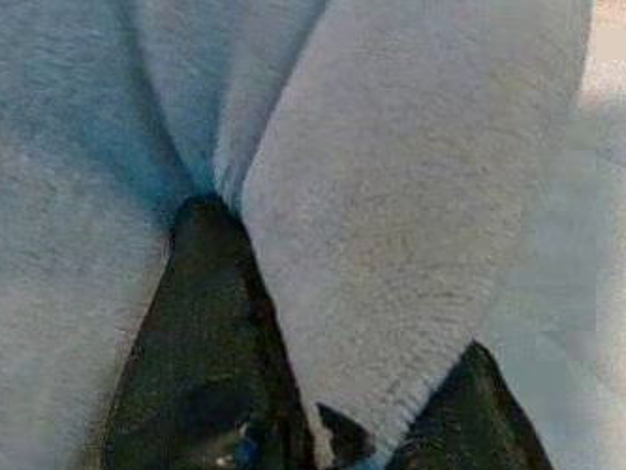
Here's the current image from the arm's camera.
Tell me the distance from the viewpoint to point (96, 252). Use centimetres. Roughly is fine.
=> Roughly 9 cm.
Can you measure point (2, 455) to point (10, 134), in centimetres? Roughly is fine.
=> They're about 4 cm apart.
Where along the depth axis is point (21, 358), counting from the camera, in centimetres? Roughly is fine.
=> Looks like 8 cm.
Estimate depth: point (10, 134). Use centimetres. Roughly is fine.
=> I'd say 9 cm.
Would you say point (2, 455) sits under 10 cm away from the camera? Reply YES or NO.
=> YES.
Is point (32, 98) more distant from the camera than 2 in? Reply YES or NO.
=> YES.
